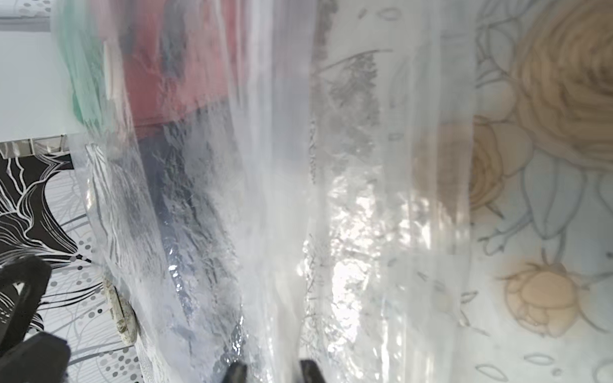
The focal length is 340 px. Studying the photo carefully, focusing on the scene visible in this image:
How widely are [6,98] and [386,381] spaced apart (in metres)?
0.655

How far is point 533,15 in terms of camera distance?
0.088 metres

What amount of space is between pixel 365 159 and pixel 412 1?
5.2cm

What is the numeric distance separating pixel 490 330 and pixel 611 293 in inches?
1.33

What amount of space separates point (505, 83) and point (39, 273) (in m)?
0.240

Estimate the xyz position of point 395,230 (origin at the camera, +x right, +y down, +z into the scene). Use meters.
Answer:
(0.033, 0.014, 0.132)

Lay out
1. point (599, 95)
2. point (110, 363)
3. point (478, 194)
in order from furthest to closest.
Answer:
point (110, 363) → point (478, 194) → point (599, 95)

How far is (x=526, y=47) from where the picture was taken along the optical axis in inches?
3.55

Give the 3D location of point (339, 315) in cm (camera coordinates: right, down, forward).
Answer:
(1.5, 5.6, 16.7)

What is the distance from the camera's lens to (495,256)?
0.107 m

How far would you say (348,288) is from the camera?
158mm

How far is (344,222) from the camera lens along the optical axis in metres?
0.150

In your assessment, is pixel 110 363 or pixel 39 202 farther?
pixel 110 363

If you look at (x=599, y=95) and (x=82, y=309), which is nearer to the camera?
(x=599, y=95)

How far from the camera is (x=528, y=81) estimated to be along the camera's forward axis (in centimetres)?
9.1

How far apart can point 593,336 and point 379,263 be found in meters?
0.064

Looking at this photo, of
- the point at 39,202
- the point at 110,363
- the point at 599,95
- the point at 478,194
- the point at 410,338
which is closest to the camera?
the point at 599,95

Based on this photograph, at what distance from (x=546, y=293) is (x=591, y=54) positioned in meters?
0.057

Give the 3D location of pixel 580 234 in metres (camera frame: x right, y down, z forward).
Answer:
(0.067, 0.010, 0.091)

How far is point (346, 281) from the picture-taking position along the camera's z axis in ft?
0.518

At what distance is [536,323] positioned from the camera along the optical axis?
0.103 m

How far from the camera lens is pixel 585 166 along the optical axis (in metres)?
0.088

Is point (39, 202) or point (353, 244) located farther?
point (39, 202)
